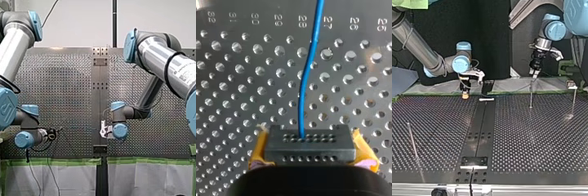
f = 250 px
Input: Taking the point at (288, 38) as the closer one, how much farther is the point at (216, 164) in m?
Output: 0.098m farther.
Input: quick q: the point at (226, 163) under 0.1m from the cam?
Output: nope
Input: Distance of the point at (309, 35) from the lens in m?
Output: Its depth is about 0.198m.
Input: how far away is the point at (219, 125) from the point at (212, 161)
I need it in m.
Output: Best guess: 0.059m.
Input: I need the actual distance from the point at (230, 153) to the point at (288, 38), not the on-screen one. I need it in m.
Output: Roughly 0.155m.
Input: distance from camera to the point at (219, 125) in m?
Output: It's about 0.271m away.
Input: I need to know: is the point at (212, 161) over 0.2m from the camera?
Output: yep
Input: distance camera the point at (230, 153)
I need it in m.
Output: Its depth is about 0.286m.
